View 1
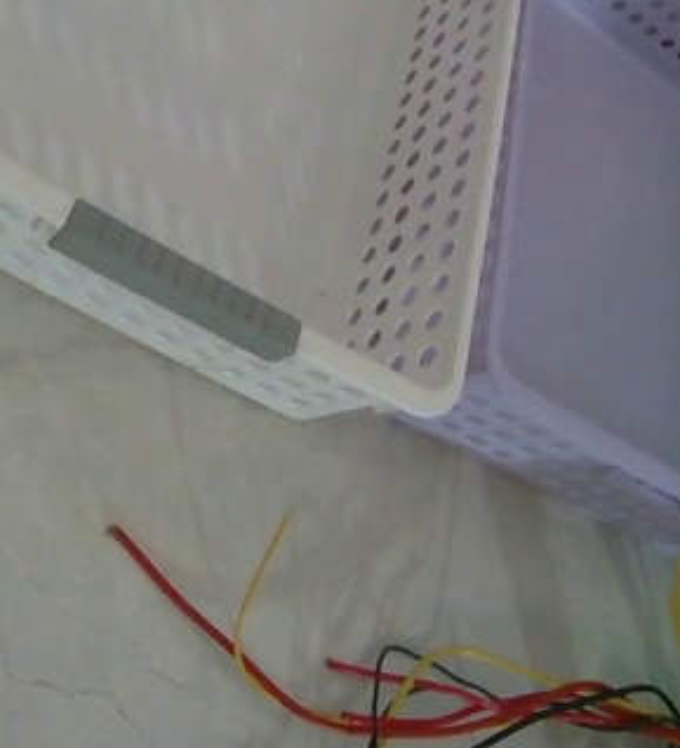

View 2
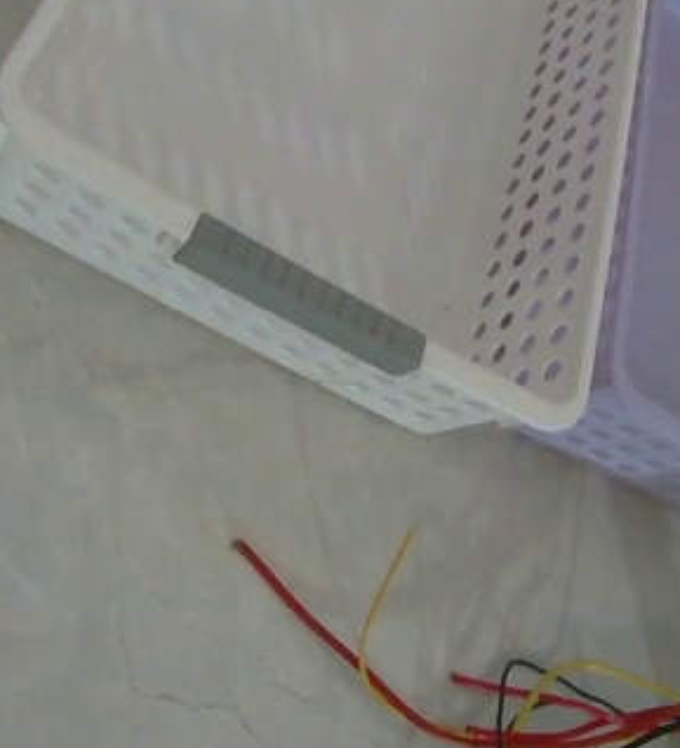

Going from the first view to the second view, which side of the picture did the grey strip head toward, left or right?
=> Right
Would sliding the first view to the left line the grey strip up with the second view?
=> No
